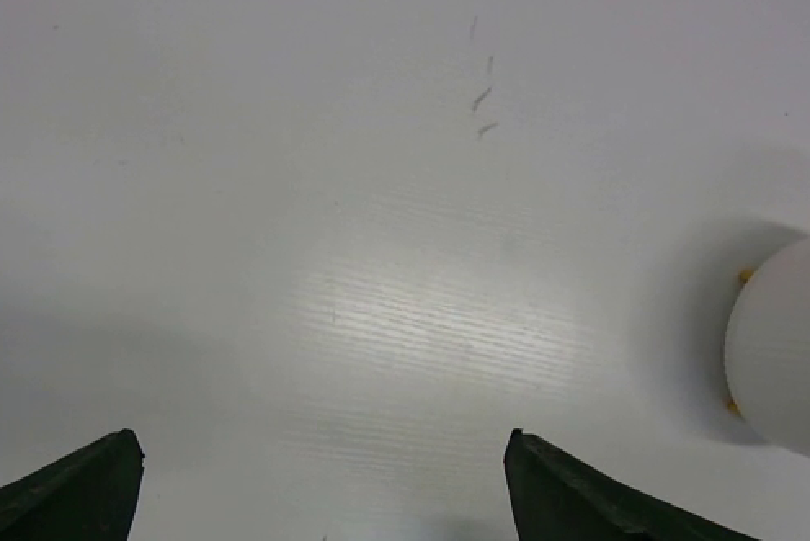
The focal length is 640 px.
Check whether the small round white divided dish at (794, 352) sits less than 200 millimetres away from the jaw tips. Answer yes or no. No.
